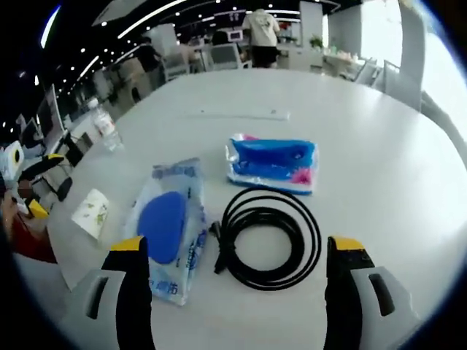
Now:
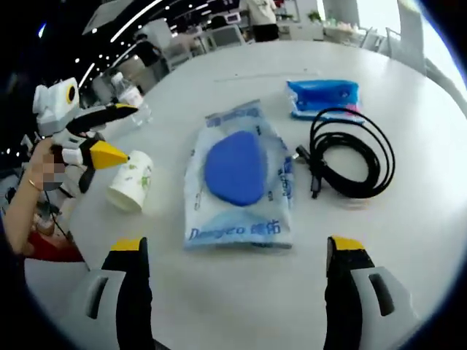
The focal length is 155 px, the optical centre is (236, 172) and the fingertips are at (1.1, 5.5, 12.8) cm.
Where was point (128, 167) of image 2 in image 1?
[87, 205]
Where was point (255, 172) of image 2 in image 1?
[173, 237]
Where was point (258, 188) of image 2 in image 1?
[172, 252]
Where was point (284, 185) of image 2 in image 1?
[190, 257]
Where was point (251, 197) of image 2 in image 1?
[164, 259]
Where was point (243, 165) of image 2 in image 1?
[164, 229]
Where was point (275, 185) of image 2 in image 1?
[183, 255]
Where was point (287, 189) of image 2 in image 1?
[191, 262]
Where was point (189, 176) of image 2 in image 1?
[127, 227]
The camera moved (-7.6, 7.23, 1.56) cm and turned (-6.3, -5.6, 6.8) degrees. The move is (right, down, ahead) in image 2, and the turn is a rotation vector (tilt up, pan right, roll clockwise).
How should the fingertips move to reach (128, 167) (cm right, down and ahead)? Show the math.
In image 1: (87, 205)
Lens distortion: too large to triangulate
Depth by eye ≈ 18.3 cm
Right of the camera ≈ -15.4 cm
Down from the camera ≈ -0.7 cm
Offset = (right, down, depth) − fingertips = (-15.4, -0.7, 18.3) − (1.1, 5.5, 12.8) = (-16.5, -6.2, 5.5) cm
Would closing now pinch that exact spot? no
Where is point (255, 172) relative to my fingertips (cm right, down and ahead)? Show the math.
In image 1: (173, 237)
Lens distortion: too large to triangulate
Depth by eye ≈ 17.2 cm
Right of the camera = (x − centre x) × depth / focal length = (255 − 236) × 17.2 / 155 = 2.1 cm
Down from the camera = (y − centre y) × depth / focal length = (172 − 172) × 17.2 / 155 = 0.0 cm
Offset = (right, down, depth) − fingertips = (2.1, 0.0, 17.2) − (1.1, 5.5, 12.8) = (1.0, -5.5, 4.4) cm
Would closing now pinch that exact spot? no
